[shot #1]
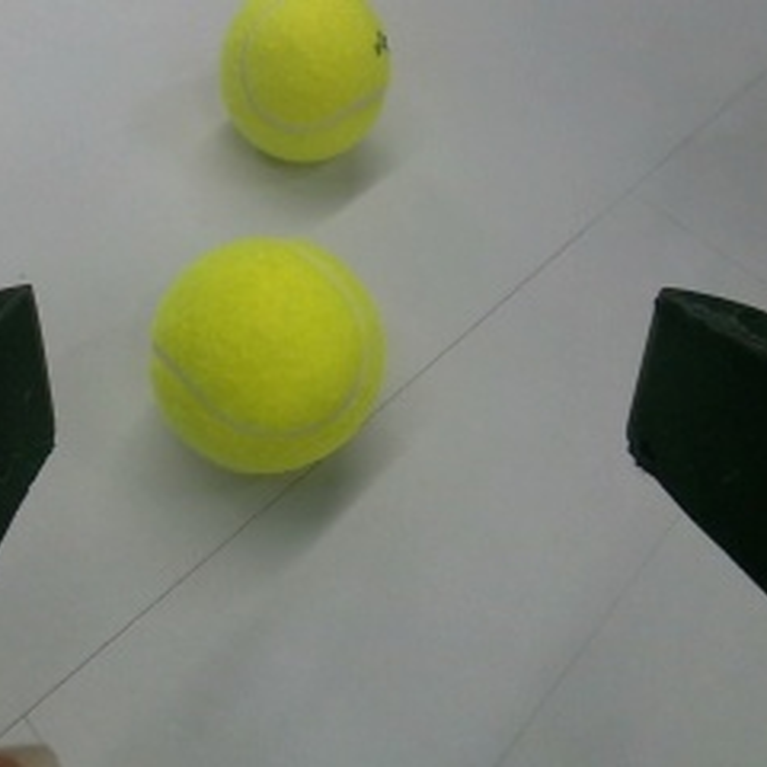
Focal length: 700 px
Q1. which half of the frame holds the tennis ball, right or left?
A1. left

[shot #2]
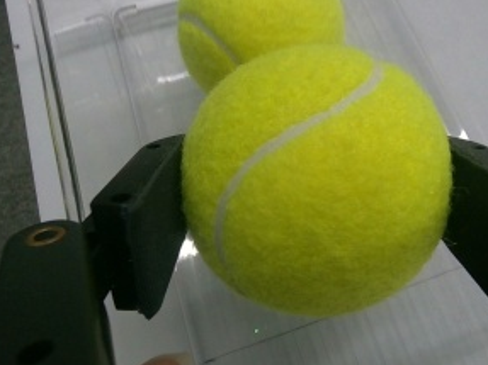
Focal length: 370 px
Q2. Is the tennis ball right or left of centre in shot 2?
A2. right

